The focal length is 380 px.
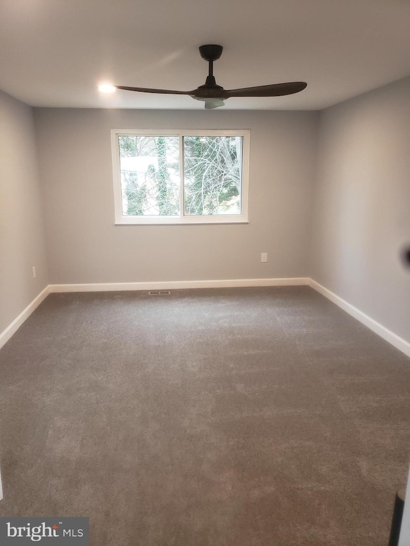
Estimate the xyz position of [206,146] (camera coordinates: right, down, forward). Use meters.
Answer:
(0.02, -1.56, 4.66)

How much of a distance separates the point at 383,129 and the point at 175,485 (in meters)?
3.28

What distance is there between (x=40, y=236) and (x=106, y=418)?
283 centimetres

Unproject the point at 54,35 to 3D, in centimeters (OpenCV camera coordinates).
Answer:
(-82, -129, 205)

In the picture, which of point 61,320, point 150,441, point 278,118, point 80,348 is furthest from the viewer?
point 278,118

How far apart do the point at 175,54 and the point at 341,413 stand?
2500 millimetres

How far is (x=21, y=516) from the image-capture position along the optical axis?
1636 mm

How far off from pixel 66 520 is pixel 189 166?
154 inches

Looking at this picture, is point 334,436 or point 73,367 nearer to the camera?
point 334,436

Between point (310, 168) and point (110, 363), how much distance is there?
135 inches

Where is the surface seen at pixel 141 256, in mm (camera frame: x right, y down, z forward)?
(-811, -212, 4789)

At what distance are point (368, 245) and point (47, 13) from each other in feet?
10.4

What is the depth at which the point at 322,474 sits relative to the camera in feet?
6.17

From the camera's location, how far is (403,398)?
2.52m

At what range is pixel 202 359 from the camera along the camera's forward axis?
306 centimetres

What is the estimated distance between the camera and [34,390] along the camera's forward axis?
2.63 m

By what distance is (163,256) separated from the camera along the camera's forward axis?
4.82m

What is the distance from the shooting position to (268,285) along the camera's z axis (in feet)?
16.5

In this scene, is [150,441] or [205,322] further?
[205,322]

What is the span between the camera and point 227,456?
201 cm

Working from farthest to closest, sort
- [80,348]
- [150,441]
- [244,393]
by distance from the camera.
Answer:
[80,348], [244,393], [150,441]

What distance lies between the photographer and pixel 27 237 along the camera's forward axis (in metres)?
4.02

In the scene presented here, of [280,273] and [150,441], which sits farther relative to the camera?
[280,273]
